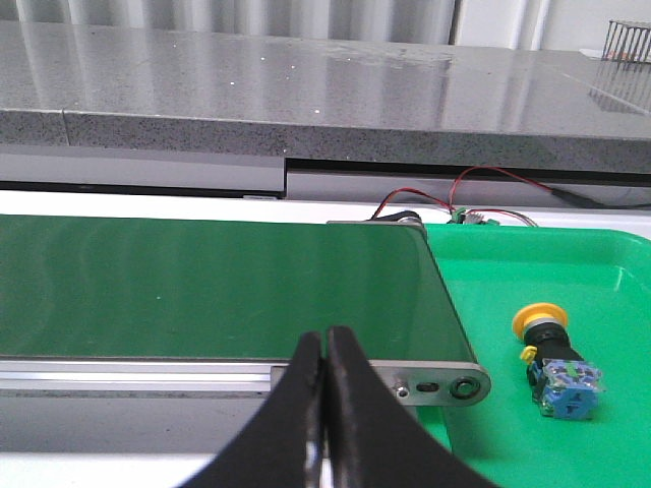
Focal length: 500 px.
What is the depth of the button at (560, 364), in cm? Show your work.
Physical span ≈ 8.0 cm
Opposite edges: (542, 302), (576, 419)
Span in the image = √((576 − 542)² + (419 − 302)²) = 122 px
Distance = focal length × physical span / span in the image = 500 × 8.0 / 122 = 32.8 cm
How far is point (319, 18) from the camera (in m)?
1.071
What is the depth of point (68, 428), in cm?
27.4
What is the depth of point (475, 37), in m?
1.081
